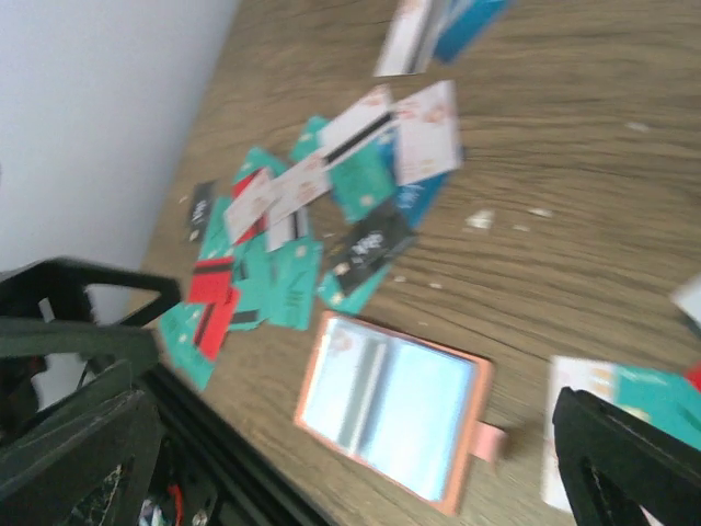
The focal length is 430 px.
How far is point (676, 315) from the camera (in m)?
0.230
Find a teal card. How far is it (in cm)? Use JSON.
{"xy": [298, 260], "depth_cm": 42.7}
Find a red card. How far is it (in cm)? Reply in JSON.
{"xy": [210, 282], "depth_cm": 51.1}
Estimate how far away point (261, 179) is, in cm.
49.7
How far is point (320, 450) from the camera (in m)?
0.357
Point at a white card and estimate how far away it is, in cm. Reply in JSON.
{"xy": [429, 147], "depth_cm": 35.9}
